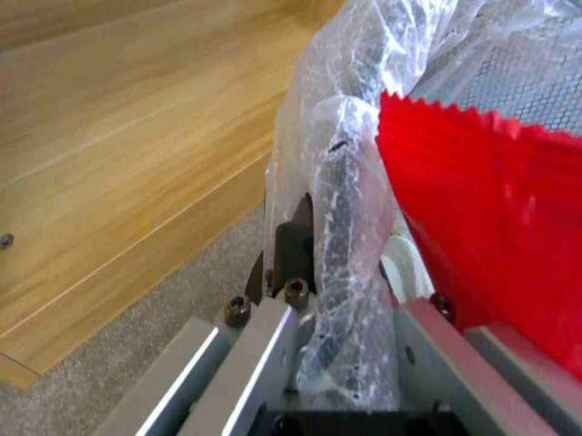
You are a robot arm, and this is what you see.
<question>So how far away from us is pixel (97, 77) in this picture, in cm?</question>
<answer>Maybe 39.6 centimeters.</answer>
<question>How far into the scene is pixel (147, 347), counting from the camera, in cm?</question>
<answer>Estimated at 34.5 centimeters.</answer>
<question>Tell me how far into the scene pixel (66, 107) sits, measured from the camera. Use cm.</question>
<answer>It's about 36.6 centimeters away.</answer>
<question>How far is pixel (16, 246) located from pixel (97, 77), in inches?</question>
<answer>Just about 7.9 inches.</answer>
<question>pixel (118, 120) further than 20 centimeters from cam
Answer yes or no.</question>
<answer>Yes</answer>
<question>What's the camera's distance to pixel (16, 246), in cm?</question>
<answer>Its depth is about 28.0 centimeters.</answer>
